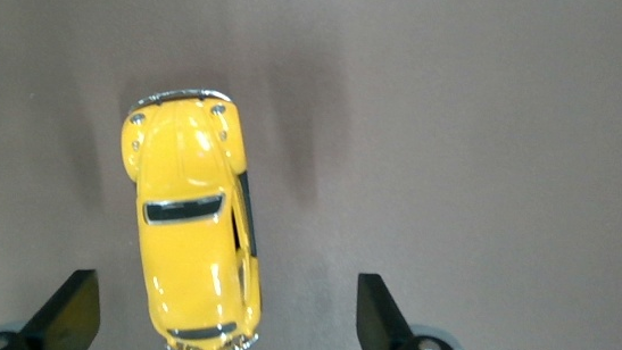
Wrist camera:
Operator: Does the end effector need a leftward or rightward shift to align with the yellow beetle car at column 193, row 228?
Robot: left
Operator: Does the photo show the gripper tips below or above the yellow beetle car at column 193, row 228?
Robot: below
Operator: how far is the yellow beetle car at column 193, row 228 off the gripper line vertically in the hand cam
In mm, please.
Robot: 23 mm up
